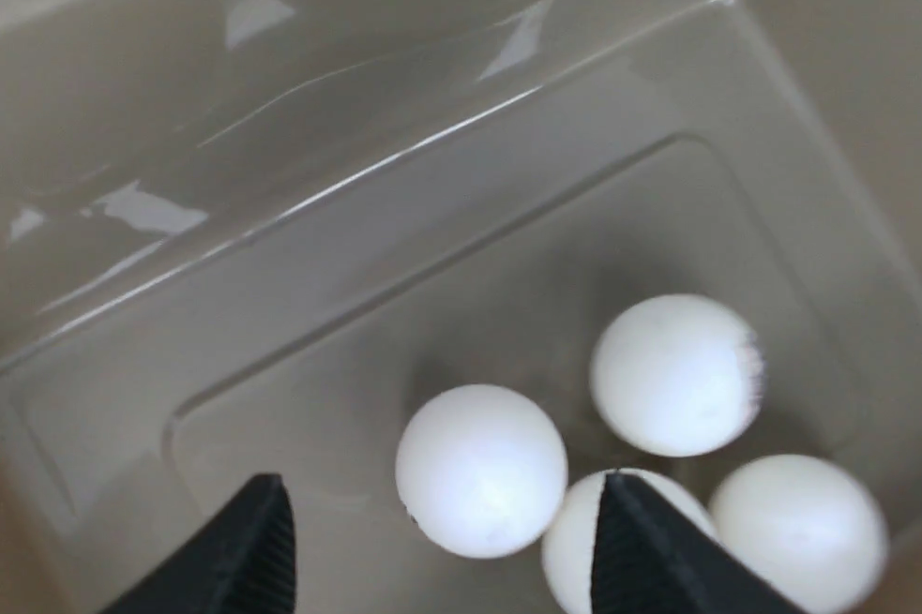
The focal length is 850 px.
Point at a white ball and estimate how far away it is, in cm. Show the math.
Position in the image: (482, 456)
Edges: (442, 547), (519, 395)
Span in pixels = √((519 − 442)² + (547 − 395)²) = 170 px
Actual span ≈ 3.8 cm
Depth = focal length × actual span / span in pixels = 850 × 3.8 / 170 = 19.0 cm
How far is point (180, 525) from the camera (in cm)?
20.3
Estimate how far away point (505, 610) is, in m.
0.214
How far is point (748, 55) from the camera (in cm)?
25.9
